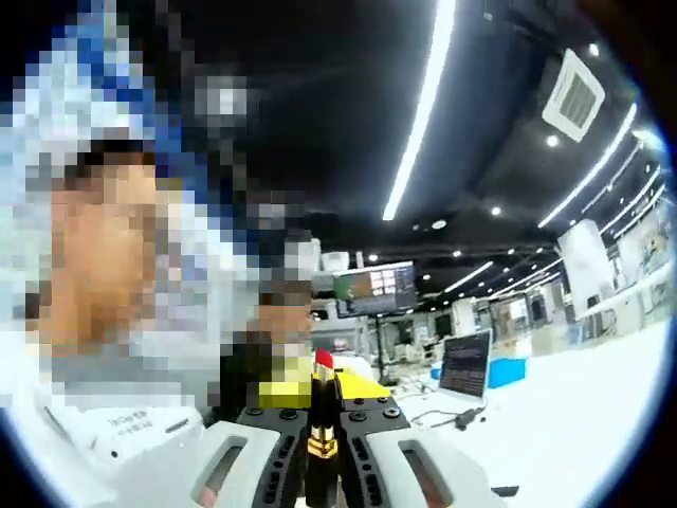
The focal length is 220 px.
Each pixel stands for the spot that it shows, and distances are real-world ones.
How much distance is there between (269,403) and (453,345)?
0.93 meters

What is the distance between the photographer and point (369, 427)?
0.199 ft

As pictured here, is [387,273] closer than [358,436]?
No

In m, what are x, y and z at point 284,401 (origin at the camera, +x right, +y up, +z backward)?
(-0.017, -0.053, -0.075)

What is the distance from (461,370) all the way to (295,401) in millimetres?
840

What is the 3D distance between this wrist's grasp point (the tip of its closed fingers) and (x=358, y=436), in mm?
71

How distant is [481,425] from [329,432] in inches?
23.91

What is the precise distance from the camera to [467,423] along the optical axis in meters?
0.41

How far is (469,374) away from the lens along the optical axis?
0.60 metres

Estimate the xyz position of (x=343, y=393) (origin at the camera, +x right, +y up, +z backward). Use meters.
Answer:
(0.007, -0.054, -0.083)

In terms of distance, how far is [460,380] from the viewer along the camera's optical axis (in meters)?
0.64

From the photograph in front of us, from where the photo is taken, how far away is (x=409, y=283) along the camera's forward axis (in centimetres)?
157.5

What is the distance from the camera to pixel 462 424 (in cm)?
40.3

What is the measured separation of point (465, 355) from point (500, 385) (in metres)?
0.27

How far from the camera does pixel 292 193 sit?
2.65 metres

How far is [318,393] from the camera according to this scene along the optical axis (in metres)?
0.09

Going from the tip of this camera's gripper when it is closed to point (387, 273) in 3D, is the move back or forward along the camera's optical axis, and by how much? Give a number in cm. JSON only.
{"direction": "forward", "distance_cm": 149.7}

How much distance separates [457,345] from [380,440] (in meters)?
0.89

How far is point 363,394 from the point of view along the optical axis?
8.3 centimetres

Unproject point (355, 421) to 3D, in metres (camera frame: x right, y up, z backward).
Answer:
(0.010, -0.055, -0.064)

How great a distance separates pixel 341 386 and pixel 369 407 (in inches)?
0.72
